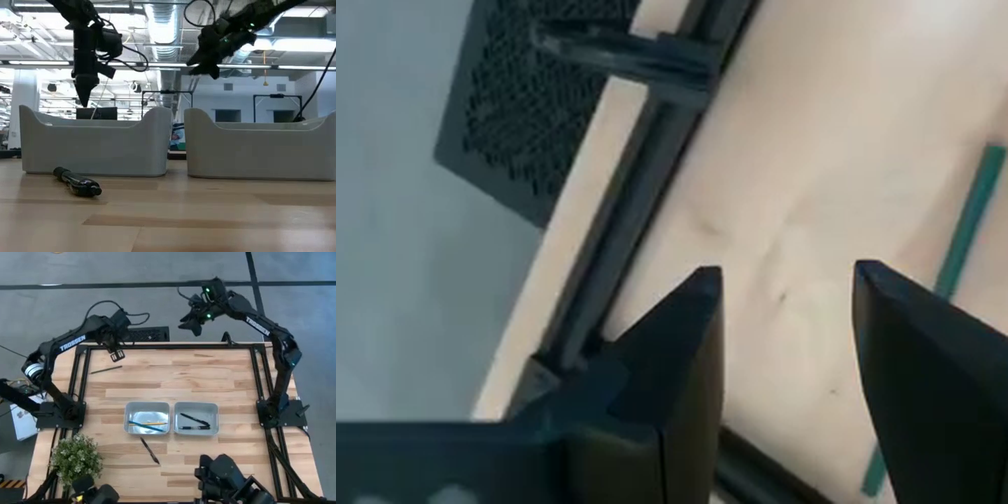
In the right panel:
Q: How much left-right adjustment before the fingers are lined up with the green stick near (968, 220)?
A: 3.1 in right
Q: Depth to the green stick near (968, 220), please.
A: about 9.6 in
